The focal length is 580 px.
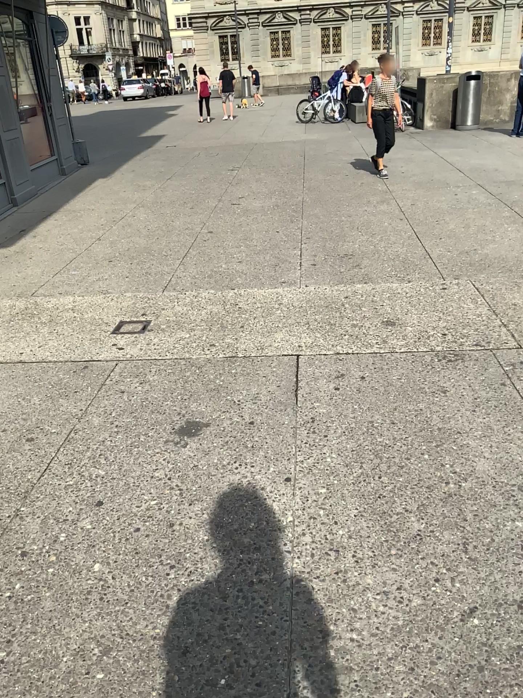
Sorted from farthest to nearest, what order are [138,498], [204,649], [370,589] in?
[138,498] > [370,589] > [204,649]

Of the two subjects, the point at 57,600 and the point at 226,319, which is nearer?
the point at 57,600

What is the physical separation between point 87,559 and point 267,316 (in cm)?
237

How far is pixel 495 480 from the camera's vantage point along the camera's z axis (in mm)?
2316

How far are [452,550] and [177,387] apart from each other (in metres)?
1.75

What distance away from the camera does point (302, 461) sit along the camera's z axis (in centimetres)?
254

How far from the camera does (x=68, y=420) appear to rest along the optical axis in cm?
299

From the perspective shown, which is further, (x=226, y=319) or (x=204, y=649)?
(x=226, y=319)

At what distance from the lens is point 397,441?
8.57 ft

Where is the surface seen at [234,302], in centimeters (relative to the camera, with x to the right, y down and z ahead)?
(-20, -30, 443)

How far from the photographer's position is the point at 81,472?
2564 millimetres

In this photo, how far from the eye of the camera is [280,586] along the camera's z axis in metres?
1.91

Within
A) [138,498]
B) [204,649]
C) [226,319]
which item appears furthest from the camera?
[226,319]

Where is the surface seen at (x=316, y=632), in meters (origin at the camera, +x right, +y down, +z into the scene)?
(0.17, 0.87, 1.74)

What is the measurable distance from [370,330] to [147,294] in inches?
75.7

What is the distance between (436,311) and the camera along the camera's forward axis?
399 cm

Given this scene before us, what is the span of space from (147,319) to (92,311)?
53 centimetres

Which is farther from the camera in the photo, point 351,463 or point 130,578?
point 351,463

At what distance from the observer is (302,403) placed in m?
2.98

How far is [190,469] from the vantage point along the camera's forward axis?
2537 mm

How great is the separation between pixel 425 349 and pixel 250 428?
128cm

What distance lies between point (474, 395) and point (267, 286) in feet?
7.00

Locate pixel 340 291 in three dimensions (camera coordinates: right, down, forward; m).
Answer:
(0.61, -0.38, 4.43)
